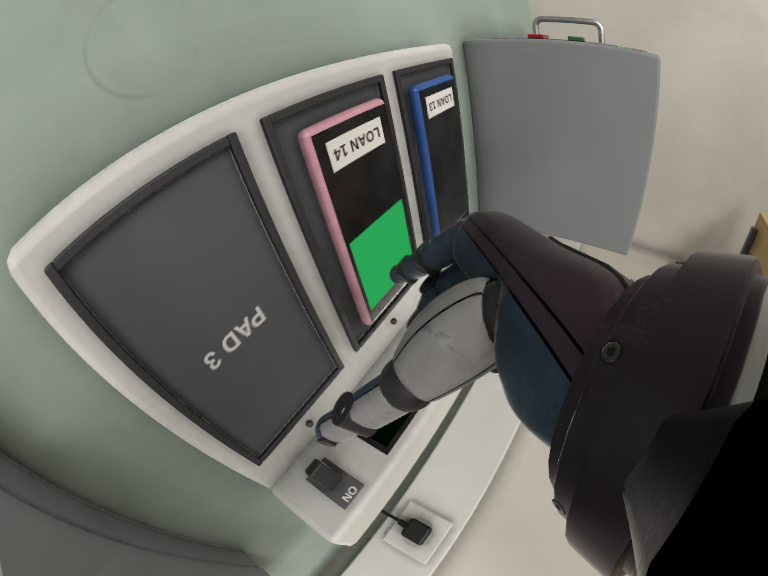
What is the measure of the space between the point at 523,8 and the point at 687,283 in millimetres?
802

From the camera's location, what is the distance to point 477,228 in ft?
0.327

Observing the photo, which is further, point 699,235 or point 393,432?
point 699,235

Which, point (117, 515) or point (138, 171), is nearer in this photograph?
point (138, 171)

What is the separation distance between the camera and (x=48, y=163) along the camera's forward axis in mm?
74

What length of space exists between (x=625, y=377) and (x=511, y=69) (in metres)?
0.396

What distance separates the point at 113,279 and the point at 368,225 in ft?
0.498

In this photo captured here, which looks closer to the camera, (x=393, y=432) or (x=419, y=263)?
(x=419, y=263)

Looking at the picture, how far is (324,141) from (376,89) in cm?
6.8

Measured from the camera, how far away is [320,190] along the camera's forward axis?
167 millimetres

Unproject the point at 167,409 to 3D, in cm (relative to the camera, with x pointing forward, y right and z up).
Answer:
(12.7, -10.9, -6.1)

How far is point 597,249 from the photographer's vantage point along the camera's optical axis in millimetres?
853

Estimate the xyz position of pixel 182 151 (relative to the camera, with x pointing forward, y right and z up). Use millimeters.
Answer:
(106, -84, 57)

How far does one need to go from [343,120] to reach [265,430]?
19.9cm

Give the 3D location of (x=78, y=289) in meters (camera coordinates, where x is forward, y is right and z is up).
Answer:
(0.083, -0.118, -0.001)

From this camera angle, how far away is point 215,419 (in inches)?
6.04

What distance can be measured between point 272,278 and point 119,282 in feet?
0.270

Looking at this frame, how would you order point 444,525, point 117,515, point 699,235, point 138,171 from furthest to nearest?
point 699,235 > point 444,525 > point 117,515 > point 138,171

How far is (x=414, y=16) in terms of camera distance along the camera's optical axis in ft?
0.747

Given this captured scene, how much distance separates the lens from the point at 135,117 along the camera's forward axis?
0.102 m

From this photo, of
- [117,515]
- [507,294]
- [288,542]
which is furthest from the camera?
[288,542]

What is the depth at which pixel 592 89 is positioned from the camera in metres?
0.253

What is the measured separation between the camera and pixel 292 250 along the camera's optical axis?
172mm
